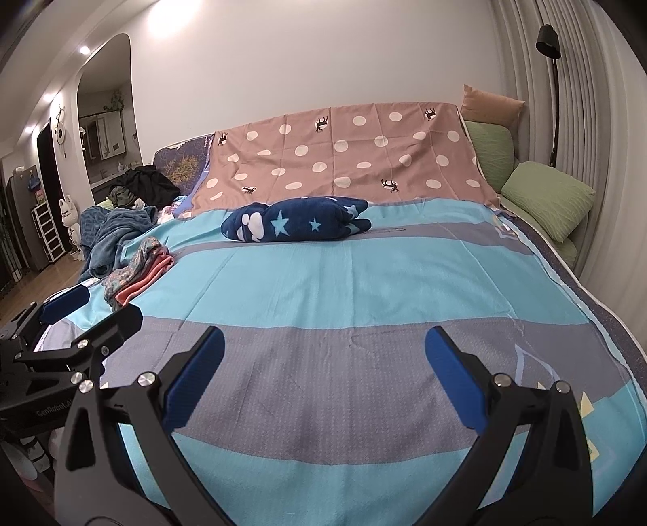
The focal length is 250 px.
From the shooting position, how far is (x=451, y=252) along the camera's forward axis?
0.439 meters

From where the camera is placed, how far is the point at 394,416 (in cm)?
19.0

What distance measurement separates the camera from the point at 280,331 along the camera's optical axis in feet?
0.999

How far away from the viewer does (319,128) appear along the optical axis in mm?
1206

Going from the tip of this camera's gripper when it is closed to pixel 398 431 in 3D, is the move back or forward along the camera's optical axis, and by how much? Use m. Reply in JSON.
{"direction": "forward", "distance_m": 0.044}

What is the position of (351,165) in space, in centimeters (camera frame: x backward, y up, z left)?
(-109.1, 41.9, -12.9)

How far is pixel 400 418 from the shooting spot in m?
0.185

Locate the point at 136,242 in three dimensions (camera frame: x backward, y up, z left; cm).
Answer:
(-81.8, 5.6, 77.8)

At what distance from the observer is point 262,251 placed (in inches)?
19.93

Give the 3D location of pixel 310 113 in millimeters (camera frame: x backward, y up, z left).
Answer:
(-1231, 796, 75)

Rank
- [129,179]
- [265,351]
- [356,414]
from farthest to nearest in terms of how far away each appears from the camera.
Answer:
[129,179] → [265,351] → [356,414]

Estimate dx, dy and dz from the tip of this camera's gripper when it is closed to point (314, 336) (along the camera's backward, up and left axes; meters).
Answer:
(-0.165, -0.061, 0.012)

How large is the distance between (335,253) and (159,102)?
1940mm

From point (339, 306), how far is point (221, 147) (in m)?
1.337

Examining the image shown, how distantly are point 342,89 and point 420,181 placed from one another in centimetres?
74.1

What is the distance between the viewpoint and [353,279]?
0.389 m

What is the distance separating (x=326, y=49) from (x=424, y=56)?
23.04 inches

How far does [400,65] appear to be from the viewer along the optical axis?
1085 millimetres

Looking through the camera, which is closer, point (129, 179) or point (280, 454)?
point (280, 454)

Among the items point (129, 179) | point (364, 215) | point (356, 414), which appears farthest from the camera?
point (129, 179)

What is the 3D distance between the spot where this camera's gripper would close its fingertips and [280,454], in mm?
144

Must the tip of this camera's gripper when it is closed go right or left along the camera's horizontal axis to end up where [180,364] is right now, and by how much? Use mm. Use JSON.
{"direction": "left", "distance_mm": 55}

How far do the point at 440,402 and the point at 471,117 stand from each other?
1477 mm

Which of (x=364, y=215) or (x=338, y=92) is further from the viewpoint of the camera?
(x=338, y=92)

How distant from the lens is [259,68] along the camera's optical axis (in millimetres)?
1183

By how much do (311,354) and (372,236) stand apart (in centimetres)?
33.5

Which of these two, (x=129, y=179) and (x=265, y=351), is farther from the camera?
(x=129, y=179)
